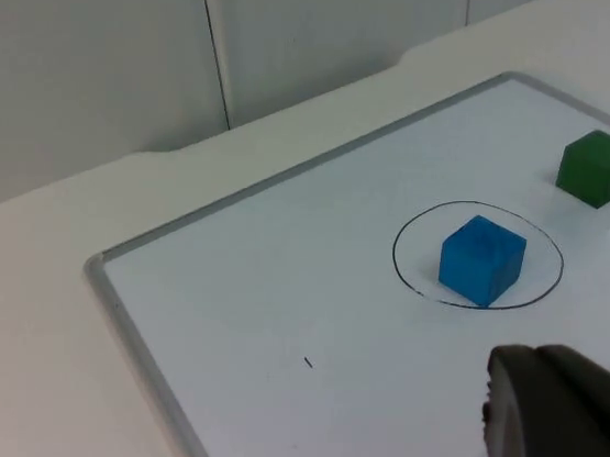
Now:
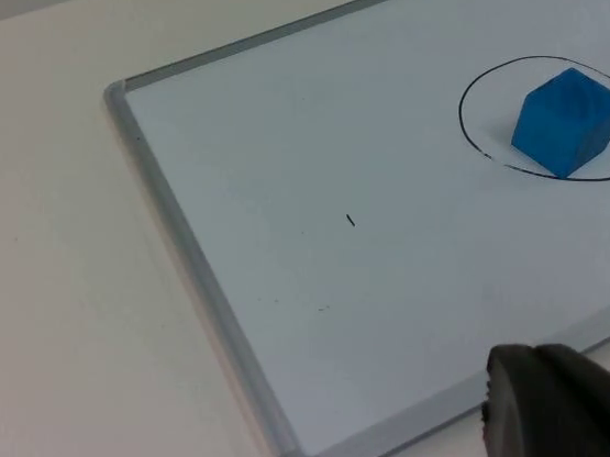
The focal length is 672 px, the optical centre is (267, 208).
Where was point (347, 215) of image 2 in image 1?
[305, 358]
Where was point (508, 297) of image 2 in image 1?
[448, 420]
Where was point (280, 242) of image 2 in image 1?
[248, 388]
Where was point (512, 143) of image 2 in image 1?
[440, 280]
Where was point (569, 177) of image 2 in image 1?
[490, 306]
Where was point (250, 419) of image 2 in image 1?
out of view
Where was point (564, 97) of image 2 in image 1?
[473, 240]
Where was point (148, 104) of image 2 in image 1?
[126, 272]
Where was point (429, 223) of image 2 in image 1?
[376, 359]
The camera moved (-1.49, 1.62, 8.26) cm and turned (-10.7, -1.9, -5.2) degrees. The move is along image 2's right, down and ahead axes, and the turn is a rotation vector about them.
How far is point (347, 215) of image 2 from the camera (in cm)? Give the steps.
Match in image 1: (305, 358)
Lens distortion: small
With the camera's turn undone = (305, 358) rotated by (10.7, 1.9, 5.2) degrees = (318, 234)
Shift in x = 318 - 347 = -29 px
Pixels from centre = 318 - 267 = 51 px
Depth = (focal length × move right - pixels from centre × move ahead) / shift = (672 × (-1.49) - 51 × 8.26) / (-29) = (-1001.28 - 421.26) / (-29) = -1422.54 / (-29) = 49.1 cm
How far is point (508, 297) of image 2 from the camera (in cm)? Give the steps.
Match in image 1: (448, 420)
Lens distortion: small
With the camera's turn undone = (448, 420) rotated by (10.7, 1.9, 5.2) degrees = (450, 305)
Shift in x = 450 - 508 = -58 px
Pixels from centre = 450 - 267 = 183 px
Depth = (focal length × move right - pixels from centre × move ahead) / shift = (672 × (-1.49) - 183 × 8.26) / (-58) = (-1001.28 - 1511.58) / (-58) = -2512.86 / (-58) = 43.3 cm
